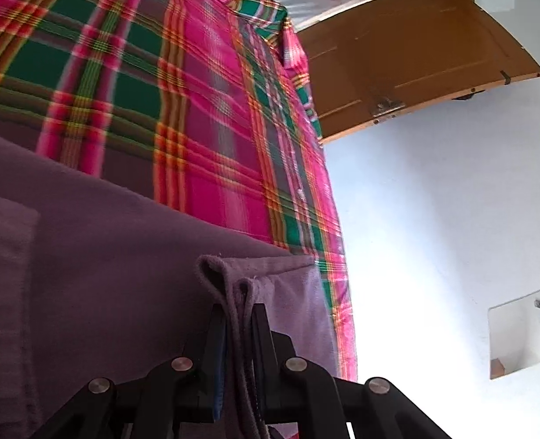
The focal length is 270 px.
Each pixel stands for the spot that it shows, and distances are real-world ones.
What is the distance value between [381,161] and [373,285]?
2.251 ft

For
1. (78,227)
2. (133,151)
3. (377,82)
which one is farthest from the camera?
(377,82)

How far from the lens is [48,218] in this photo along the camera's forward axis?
7.7cm

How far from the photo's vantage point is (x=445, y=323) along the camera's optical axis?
111.1 cm

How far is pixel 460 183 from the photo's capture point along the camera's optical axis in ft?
3.812

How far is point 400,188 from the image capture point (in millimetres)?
1351

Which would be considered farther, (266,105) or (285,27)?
(285,27)

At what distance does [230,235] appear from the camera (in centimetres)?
16.9

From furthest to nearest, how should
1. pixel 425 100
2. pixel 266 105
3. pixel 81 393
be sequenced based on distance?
pixel 425 100 → pixel 266 105 → pixel 81 393

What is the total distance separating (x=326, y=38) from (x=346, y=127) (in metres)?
0.800

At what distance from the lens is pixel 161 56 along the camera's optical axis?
0.193m

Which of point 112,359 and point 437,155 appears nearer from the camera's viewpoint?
point 112,359

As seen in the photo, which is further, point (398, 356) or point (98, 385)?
point (398, 356)

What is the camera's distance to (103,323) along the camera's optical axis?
0.302ft

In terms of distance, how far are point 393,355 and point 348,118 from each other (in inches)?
49.56

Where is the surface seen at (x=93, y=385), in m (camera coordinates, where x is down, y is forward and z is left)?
(0.050, 0.058, 0.053)

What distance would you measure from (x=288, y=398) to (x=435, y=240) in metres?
1.434

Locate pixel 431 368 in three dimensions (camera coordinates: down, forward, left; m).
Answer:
(0.764, 1.096, -0.896)

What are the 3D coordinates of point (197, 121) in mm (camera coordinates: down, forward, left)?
(-82, 209, 58)

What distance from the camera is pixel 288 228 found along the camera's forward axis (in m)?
0.292

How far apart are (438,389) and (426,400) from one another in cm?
9.6

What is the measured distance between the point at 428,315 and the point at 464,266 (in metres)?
0.317

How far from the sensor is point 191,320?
12.7 centimetres
